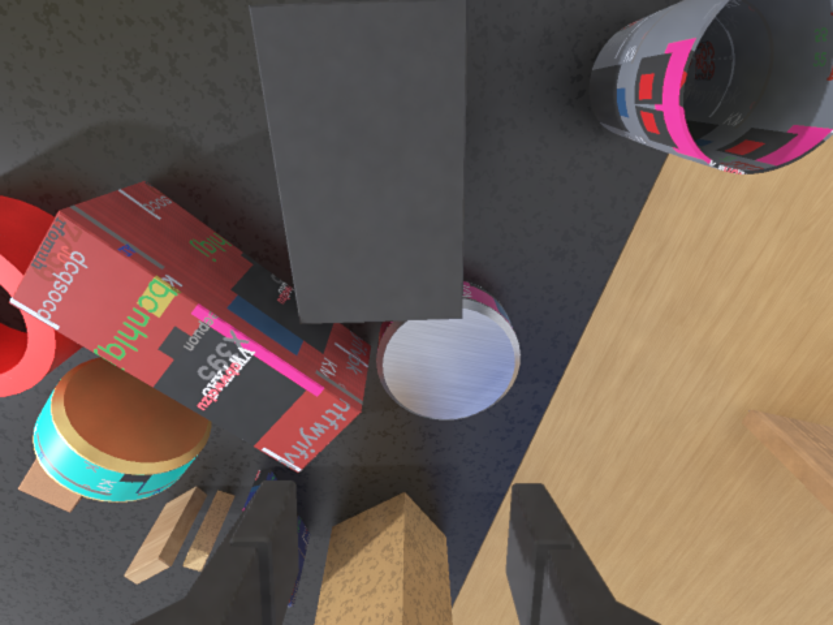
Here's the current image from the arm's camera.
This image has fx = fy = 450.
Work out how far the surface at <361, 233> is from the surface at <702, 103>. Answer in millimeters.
roughly 177 mm
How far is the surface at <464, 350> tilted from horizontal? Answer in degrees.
roughly 0°
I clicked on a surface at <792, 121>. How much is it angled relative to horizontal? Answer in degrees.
roughly 88°
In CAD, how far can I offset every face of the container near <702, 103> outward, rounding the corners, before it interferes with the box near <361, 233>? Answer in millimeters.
roughly 66 mm
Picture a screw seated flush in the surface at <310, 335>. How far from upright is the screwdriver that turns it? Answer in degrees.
roughly 90°
